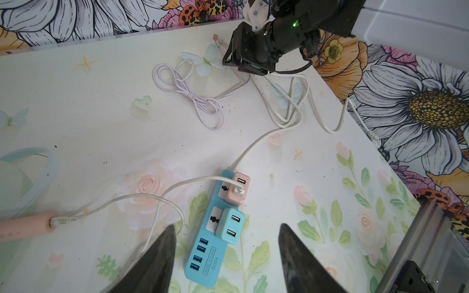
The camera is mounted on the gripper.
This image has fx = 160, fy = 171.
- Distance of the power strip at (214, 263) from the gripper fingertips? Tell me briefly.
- Around 19.3 cm, I'd say.
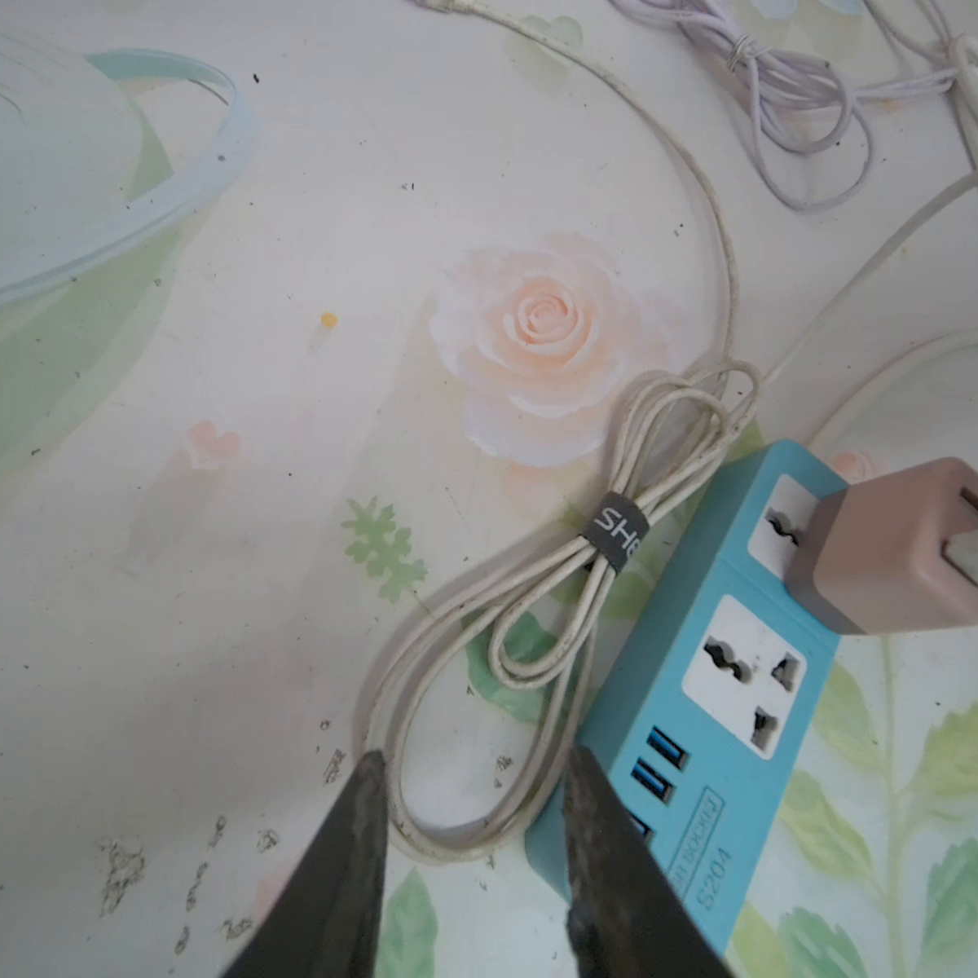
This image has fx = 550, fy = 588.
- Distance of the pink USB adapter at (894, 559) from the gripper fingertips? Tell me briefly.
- Around 12.5 cm, I'd say.
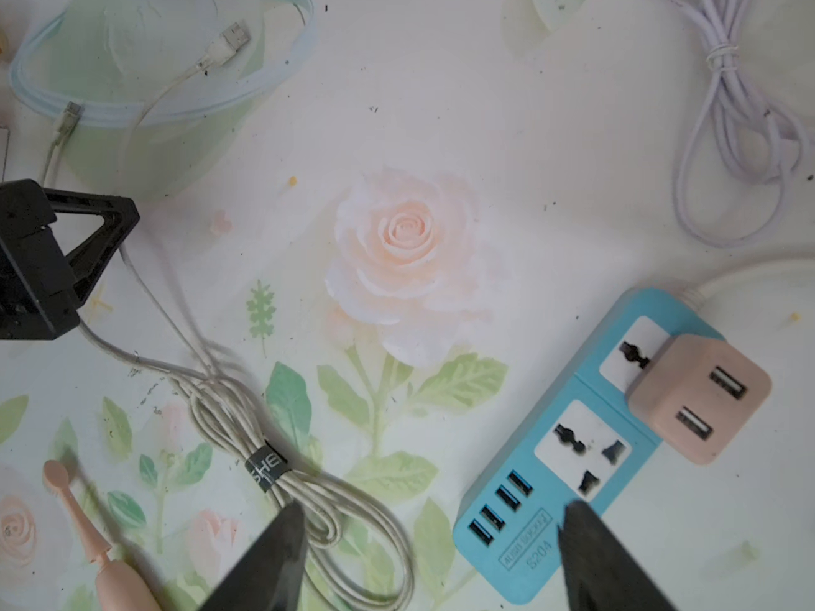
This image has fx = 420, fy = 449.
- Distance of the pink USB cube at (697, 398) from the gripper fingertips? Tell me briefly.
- Around 11.5 cm, I'd say.
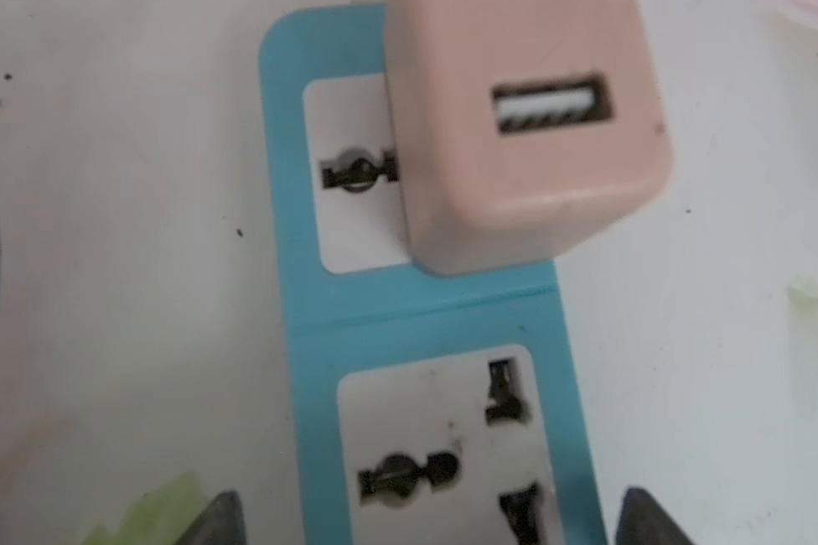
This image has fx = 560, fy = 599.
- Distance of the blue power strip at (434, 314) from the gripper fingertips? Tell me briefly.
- Around 3.3 cm, I'd say.
